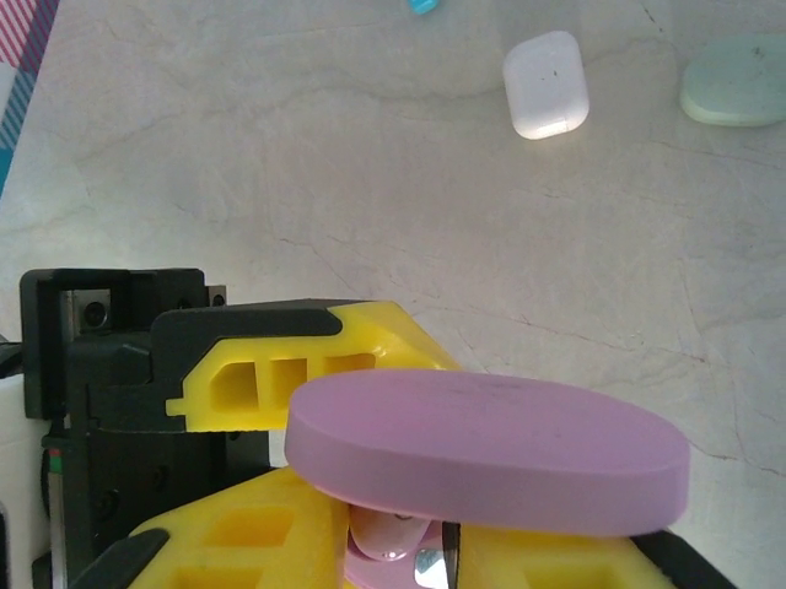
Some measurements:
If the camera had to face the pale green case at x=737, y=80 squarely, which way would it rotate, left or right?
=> Right.
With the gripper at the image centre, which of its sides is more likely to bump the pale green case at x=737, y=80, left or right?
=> Right.
